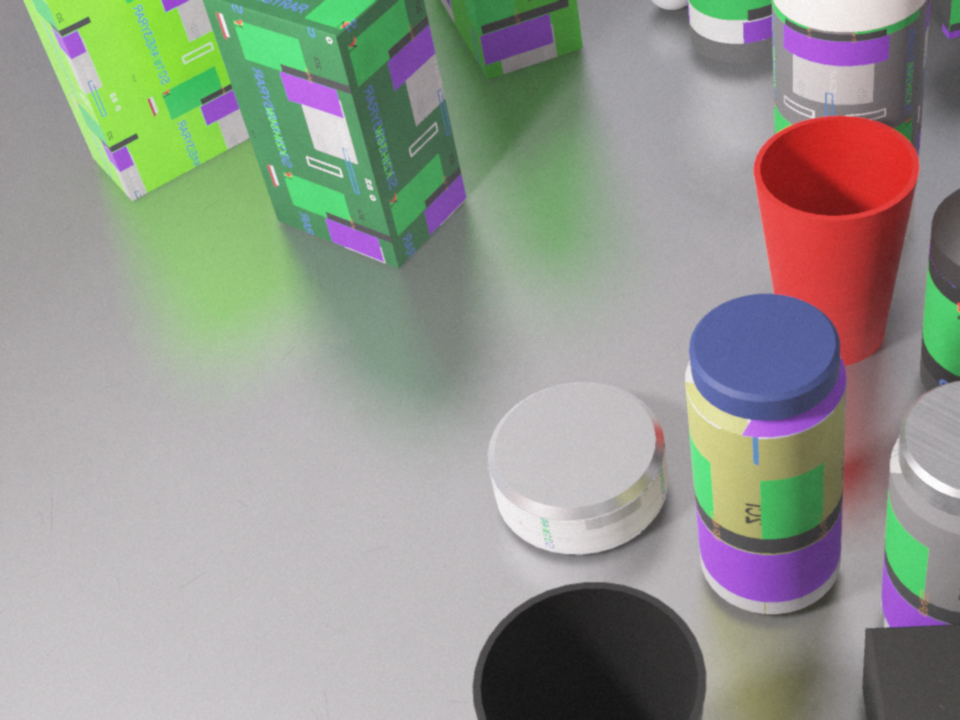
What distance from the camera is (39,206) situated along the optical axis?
37.70 inches

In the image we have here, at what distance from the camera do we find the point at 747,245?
829 millimetres

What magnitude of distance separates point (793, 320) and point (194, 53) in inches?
18.83

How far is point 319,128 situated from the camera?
81.0cm

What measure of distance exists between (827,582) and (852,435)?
0.321ft

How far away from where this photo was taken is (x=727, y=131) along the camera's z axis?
0.900m

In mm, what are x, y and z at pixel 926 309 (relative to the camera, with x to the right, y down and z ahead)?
(214, -24, 708)

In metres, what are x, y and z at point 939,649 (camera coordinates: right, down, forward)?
(0.181, 0.114, 0.583)

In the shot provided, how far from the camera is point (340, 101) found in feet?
2.561

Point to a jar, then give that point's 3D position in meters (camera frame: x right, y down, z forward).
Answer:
(767, 450), at (0.112, 0.035, 0.575)

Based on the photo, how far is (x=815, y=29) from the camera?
707 mm

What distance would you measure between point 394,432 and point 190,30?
30.1 cm

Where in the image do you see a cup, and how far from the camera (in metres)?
(838, 247), 0.686 metres

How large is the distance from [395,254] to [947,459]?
1.269 feet

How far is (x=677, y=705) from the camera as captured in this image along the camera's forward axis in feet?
1.877

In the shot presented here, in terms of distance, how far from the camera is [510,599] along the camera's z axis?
69.2cm

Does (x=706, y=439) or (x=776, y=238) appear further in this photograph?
(x=776, y=238)

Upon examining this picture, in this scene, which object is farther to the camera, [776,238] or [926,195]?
[926,195]

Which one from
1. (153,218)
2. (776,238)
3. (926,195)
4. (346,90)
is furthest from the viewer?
(153,218)
